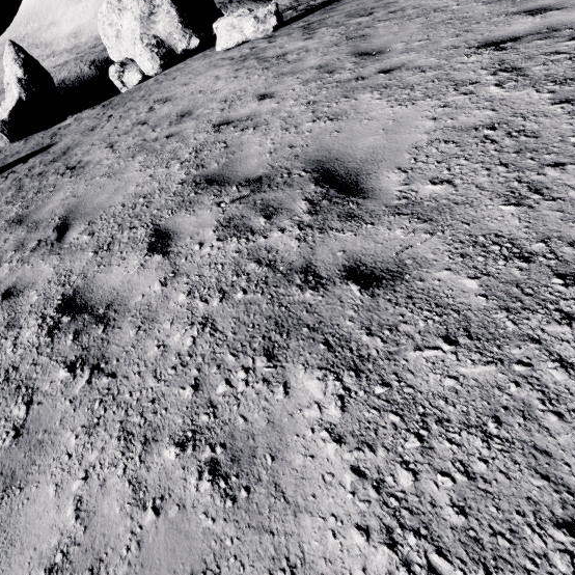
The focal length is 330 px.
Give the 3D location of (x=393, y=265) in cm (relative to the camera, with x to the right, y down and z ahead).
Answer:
(71, -16, 225)

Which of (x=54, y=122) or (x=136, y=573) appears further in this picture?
(x=54, y=122)

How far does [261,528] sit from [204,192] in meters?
3.46

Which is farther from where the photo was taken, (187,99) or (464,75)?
(187,99)

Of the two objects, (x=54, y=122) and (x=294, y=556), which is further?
(x=54, y=122)

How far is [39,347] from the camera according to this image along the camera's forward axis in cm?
289

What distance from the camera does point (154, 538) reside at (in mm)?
1594

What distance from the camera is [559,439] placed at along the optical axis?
1.37 meters

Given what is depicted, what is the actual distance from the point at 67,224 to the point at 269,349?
14.2 feet

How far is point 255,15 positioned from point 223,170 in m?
12.7

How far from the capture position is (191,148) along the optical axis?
17.5 feet

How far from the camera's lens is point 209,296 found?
8.63 ft

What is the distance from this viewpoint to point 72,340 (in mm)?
2797

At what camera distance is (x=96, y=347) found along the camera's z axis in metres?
2.64

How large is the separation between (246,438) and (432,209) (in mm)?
2041

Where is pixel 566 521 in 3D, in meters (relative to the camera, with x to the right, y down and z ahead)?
(0.97, 0.82, 1.22)

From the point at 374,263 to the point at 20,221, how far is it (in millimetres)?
6405

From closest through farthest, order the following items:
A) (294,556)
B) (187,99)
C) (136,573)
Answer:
(294,556), (136,573), (187,99)

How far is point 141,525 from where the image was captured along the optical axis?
1647 millimetres

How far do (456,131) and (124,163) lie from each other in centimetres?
561

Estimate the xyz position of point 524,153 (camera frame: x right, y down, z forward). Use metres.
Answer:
(1.84, -1.05, 2.58)

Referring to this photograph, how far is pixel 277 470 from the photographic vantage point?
162 centimetres

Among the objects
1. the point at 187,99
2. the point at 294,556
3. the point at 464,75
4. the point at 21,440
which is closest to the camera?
the point at 294,556
